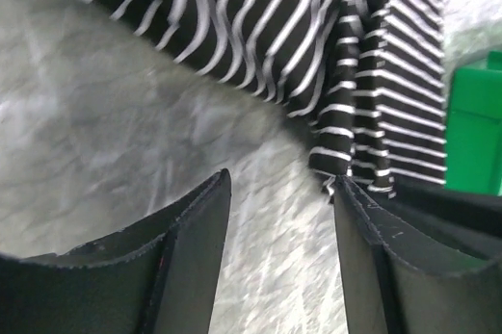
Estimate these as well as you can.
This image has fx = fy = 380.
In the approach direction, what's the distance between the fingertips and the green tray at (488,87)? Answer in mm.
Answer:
About 148 millimetres, forward only.
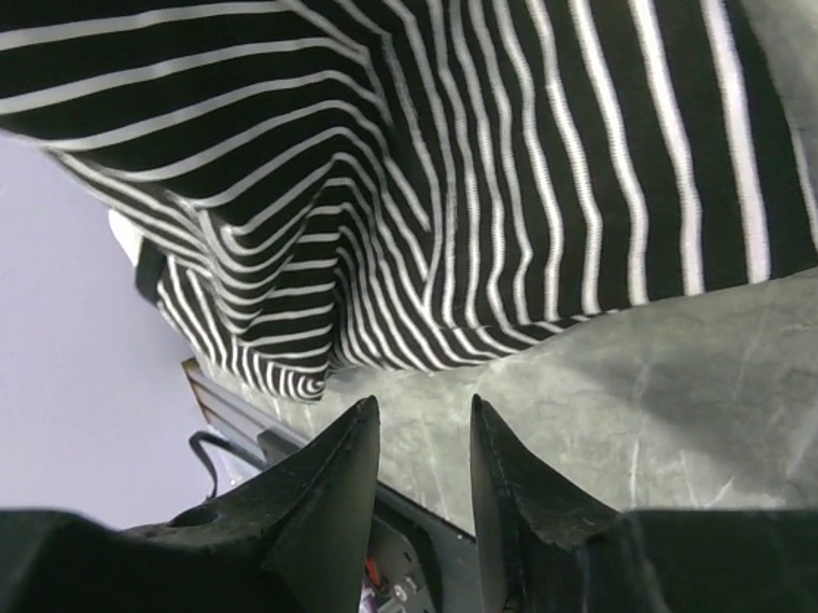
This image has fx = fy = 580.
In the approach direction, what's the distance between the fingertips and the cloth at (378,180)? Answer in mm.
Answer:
About 79 millimetres, forward only.
